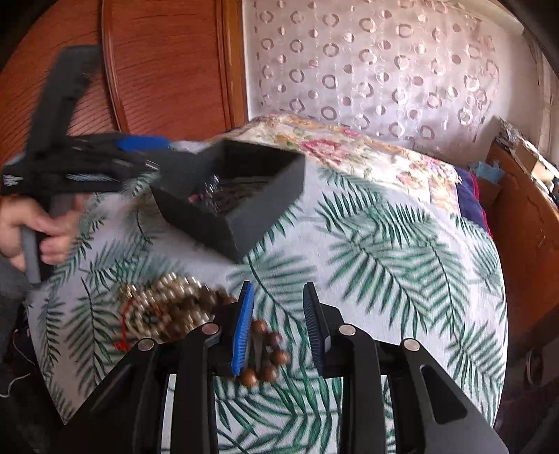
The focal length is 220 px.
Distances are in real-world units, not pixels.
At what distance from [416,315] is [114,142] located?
0.33 meters

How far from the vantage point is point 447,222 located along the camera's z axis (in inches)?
8.98

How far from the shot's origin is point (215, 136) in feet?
3.63

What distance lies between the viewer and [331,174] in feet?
1.00

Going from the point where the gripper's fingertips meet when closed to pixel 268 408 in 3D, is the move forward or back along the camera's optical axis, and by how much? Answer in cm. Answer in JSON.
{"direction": "back", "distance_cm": 1.8}

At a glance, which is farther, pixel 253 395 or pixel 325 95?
pixel 325 95

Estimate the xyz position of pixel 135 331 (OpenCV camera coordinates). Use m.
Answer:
(-0.125, 0.084, 0.143)

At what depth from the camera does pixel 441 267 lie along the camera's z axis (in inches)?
7.14

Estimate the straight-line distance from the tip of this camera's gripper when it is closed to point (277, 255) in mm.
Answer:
78

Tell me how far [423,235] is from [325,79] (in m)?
1.99

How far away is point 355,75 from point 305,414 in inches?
83.28

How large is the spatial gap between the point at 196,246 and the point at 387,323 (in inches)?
7.77

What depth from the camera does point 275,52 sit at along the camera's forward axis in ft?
5.07

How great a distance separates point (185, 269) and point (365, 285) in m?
0.17

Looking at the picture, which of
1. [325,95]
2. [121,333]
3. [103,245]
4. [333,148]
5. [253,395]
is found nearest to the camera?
[253,395]

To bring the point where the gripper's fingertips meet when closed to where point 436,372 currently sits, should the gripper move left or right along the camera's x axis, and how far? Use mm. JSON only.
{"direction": "right", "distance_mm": 53}

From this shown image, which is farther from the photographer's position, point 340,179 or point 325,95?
point 325,95

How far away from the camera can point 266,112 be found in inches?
81.98

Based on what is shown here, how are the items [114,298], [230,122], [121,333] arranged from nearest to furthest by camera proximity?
1. [121,333]
2. [114,298]
3. [230,122]

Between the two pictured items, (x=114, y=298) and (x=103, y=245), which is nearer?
(x=114, y=298)

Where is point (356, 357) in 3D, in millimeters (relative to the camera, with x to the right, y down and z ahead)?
(27, 41, 61)

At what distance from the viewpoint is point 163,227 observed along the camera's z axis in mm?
239

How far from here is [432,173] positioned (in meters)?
0.90

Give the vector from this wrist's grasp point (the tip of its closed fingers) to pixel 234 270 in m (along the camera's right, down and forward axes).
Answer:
(-0.042, -0.005, 0.065)

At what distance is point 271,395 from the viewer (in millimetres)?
119

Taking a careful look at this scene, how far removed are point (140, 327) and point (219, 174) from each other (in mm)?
227

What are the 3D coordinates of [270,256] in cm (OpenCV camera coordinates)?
(-0.8, 2.0, 20.5)
